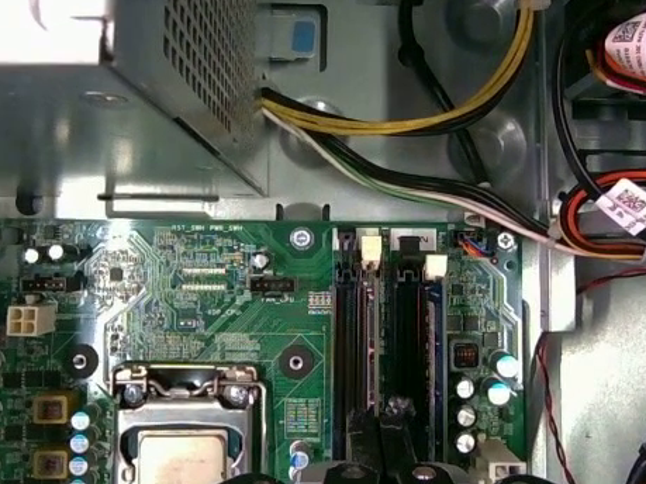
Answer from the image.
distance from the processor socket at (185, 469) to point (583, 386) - 15.1 centimeters
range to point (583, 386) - 21.4 centimeters
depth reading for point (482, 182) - 20.7 centimeters
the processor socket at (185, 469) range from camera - 19.4 centimeters
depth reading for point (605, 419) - 21.4 centimeters
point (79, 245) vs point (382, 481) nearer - point (382, 481)
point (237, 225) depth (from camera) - 20.1 centimeters
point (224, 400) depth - 19.7 centimeters
